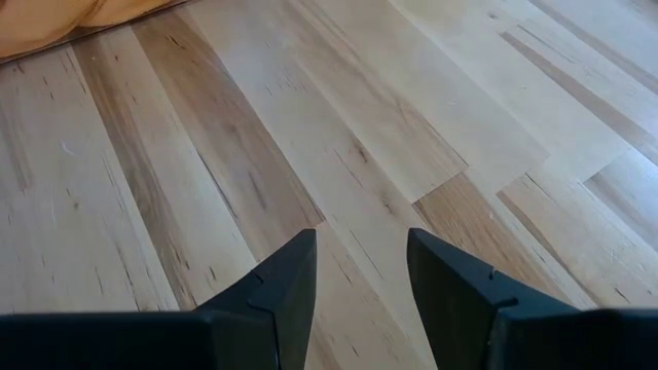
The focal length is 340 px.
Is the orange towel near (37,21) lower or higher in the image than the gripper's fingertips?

Higher.

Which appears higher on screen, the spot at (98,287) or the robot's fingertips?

The robot's fingertips.

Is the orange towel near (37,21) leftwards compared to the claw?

Yes.

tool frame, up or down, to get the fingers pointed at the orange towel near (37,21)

Up.

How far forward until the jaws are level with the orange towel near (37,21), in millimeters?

157 millimeters.

